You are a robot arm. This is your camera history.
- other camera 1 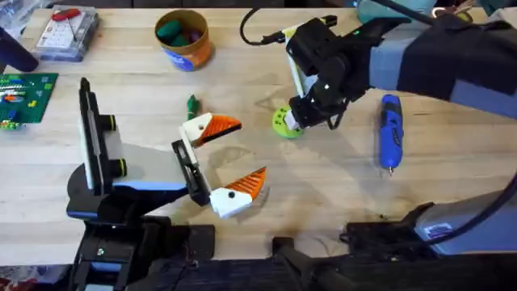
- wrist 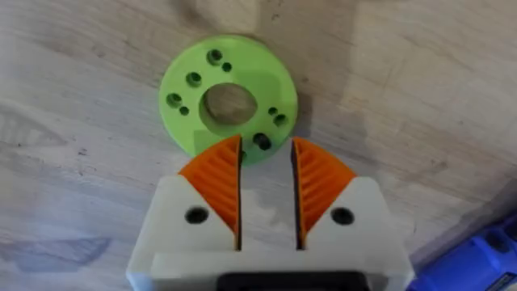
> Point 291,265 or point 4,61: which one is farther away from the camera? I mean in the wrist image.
point 4,61
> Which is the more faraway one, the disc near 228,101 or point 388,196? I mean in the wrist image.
point 388,196
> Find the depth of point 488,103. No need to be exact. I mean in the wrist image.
21 cm
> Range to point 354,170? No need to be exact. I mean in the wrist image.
24 cm
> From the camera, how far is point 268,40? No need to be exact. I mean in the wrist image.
19 cm
